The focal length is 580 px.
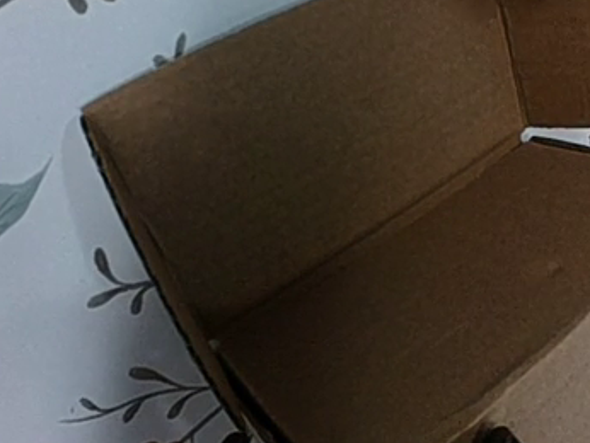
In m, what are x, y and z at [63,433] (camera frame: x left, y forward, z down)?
(0.053, 0.120, 0.049)

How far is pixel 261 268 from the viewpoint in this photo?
5.01 inches

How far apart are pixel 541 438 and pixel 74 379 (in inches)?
3.80

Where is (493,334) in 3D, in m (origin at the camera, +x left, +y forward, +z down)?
(-0.036, 0.101, 0.021)

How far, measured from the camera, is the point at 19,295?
108mm

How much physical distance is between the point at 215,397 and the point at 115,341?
1.16 inches

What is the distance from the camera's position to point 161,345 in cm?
12.6

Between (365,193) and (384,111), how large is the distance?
19 mm

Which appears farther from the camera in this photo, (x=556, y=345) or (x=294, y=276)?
(x=294, y=276)

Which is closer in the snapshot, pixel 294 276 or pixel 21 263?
pixel 21 263

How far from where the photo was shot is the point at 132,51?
0.106m

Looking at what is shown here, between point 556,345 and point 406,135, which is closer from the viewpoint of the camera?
point 556,345

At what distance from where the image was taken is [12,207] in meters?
0.104

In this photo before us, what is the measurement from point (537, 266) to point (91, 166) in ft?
0.299

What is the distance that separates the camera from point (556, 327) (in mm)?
96

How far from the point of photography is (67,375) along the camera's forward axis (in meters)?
0.117

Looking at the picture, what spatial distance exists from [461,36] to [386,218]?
0.161 ft

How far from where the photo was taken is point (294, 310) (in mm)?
126

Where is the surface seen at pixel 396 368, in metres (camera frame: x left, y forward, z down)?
(-0.018, 0.103, 0.027)

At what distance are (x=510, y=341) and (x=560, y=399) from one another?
0.017 meters

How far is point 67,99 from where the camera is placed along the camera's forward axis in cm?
10.3
